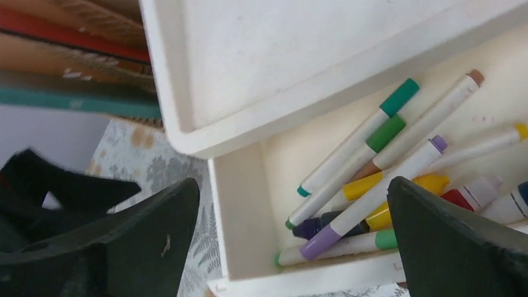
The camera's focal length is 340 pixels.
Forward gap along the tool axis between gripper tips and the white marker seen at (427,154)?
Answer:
5.4 cm.
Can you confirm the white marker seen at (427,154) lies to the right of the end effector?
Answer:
Yes.
